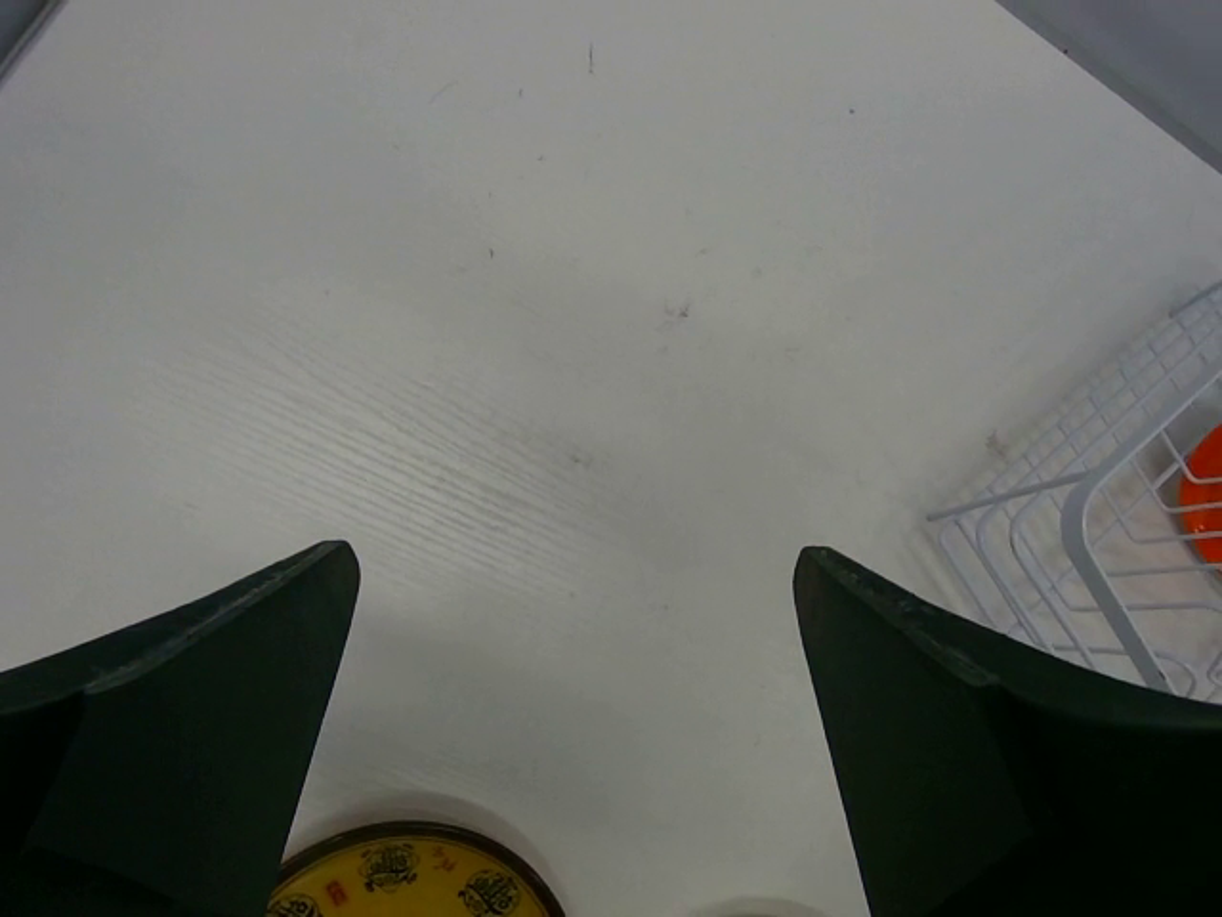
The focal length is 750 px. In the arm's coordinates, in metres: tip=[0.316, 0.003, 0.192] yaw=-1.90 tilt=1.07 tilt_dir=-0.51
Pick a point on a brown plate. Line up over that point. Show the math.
Brown plate: at (411, 885)
Going straight down, the gripper lands at: (461, 573)
Offset right in the image ~ -0.016 m
Offset up in the image ~ -0.123 m
Image right, in the arm's axes = (cos(yaw), sin(yaw)) = (cos(-1.90), sin(-1.90)) = (-0.323, -0.946)
Image up, in the arm's axes = (-sin(yaw), cos(yaw)) = (0.946, -0.323)
Move = offset right * image right + offset up * image up = -0.016 * (-0.323, -0.946) + (-0.123) * (0.946, -0.323) = (-0.111, 0.055) m
New position = tip + move = (0.316, 0.003) + (-0.111, 0.055) = (0.205, 0.058) m
Length of the move = sqrt((-0.111)**2 + 0.055**2) = 0.124 m
Lined up to begin with (within 0.02 m)? 0.124 >= 0.02, so no
